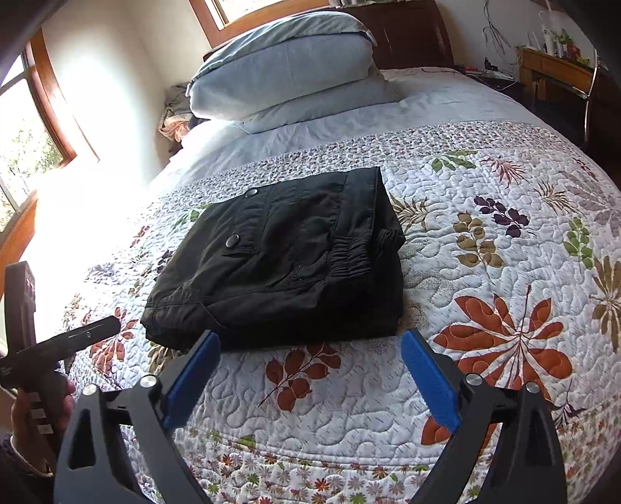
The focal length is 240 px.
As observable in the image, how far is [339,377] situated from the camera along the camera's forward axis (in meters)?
0.201

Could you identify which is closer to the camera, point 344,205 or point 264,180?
point 344,205

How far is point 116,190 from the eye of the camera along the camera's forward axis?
1188mm

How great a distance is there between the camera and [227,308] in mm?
206

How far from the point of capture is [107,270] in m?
0.533

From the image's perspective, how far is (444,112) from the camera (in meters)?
0.534

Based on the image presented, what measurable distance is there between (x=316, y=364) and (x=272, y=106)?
90.8 cm

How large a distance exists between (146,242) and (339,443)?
668 millimetres

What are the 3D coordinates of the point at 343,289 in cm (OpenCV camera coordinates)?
(2.5, 2.0, 18.6)

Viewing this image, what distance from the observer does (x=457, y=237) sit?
25.0cm

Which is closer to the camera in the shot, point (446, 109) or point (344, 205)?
point (344, 205)

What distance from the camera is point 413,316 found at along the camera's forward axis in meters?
0.213

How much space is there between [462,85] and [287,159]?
95.0 centimetres

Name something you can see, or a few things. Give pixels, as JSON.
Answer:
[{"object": "window", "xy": [23, 147]}]

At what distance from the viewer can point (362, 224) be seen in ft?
0.704

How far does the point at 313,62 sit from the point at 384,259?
79.6cm

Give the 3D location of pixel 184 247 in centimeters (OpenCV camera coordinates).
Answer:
(-17.8, -2.3, 30.0)

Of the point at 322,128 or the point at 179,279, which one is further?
the point at 322,128
